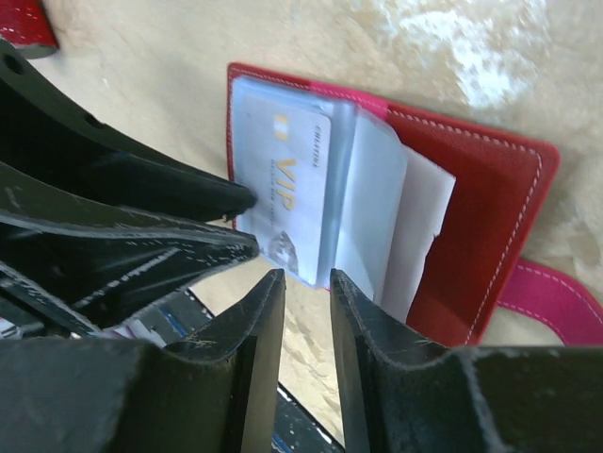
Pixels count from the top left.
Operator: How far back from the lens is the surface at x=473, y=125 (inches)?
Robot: 4.9 in.
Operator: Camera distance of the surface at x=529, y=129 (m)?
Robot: 0.115 m.
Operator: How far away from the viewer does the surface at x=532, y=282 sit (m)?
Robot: 0.129 m.
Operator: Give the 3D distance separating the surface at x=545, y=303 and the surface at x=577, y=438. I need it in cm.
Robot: 11.8 cm.
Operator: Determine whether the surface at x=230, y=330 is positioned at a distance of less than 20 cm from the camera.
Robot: Yes.
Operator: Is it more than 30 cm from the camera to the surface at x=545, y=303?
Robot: No.
